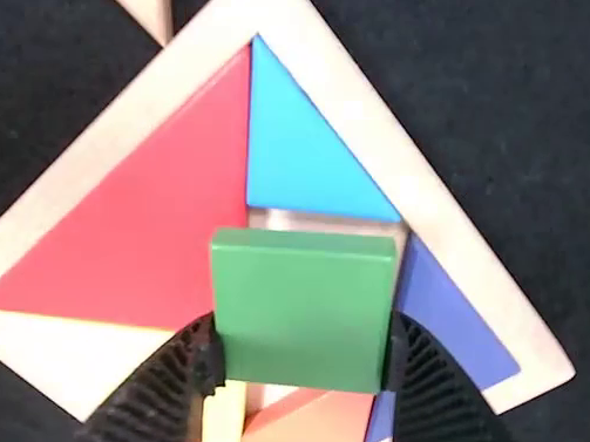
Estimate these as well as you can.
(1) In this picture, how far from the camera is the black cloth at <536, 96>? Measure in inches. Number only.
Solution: 4.6
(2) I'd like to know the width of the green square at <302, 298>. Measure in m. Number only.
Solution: 0.038
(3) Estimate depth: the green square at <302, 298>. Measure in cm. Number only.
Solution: 11.3
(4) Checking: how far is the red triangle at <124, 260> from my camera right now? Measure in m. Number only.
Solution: 0.133
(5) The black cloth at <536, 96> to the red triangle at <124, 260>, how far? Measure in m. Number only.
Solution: 0.103
